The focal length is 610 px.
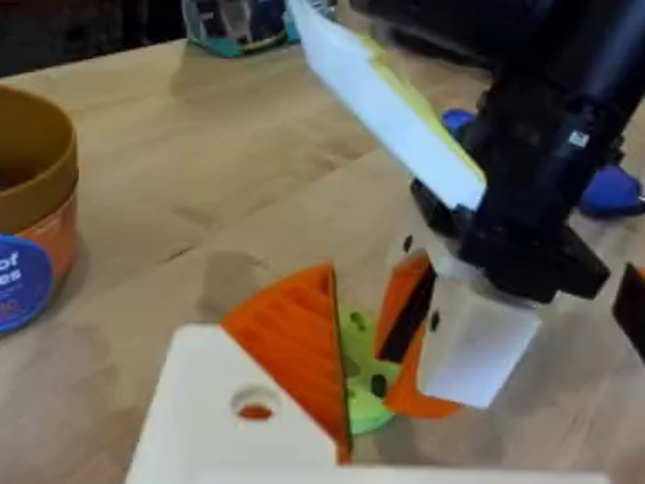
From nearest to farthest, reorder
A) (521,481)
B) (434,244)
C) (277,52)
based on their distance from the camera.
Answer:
(521,481) < (434,244) < (277,52)

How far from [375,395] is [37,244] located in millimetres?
198

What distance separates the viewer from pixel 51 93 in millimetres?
607

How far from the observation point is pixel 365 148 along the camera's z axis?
0.613 m

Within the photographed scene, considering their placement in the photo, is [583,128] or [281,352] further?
[583,128]

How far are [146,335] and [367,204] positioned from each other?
232 mm

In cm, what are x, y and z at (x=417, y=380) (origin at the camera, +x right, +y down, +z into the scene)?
(4.2, 6.1, 26.6)

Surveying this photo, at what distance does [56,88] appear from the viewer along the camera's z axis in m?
0.620

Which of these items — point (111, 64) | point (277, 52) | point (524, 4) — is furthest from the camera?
point (277, 52)

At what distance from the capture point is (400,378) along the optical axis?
29.2 cm

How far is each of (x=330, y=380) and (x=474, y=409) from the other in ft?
0.884

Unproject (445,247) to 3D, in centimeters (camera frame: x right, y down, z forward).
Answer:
(5.1, 0.2, 25.0)

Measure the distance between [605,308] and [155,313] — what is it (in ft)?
1.083

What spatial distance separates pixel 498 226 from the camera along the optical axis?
0.243 metres

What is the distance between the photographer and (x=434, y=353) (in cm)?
25.7

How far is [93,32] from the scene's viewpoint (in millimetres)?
2366

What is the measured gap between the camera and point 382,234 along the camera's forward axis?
0.494 metres

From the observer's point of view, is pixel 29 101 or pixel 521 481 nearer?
pixel 521 481

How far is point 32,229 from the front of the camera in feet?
1.057

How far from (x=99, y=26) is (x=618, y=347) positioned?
2.383 metres

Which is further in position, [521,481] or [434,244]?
[434,244]

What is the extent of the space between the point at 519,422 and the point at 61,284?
297mm

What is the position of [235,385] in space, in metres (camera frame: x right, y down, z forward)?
(-0.016, 0.026, 0.110)
